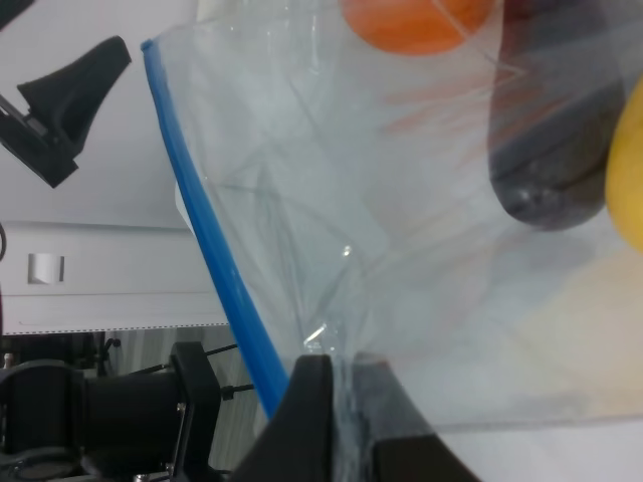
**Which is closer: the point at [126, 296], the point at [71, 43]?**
The point at [71, 43].

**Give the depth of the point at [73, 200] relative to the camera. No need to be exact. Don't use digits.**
Ninety-seven centimetres.

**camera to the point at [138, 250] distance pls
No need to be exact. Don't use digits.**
One hundred forty-seven centimetres.

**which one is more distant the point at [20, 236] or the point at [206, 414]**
The point at [20, 236].

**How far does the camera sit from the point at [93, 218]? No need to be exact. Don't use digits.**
One hundred one centimetres.

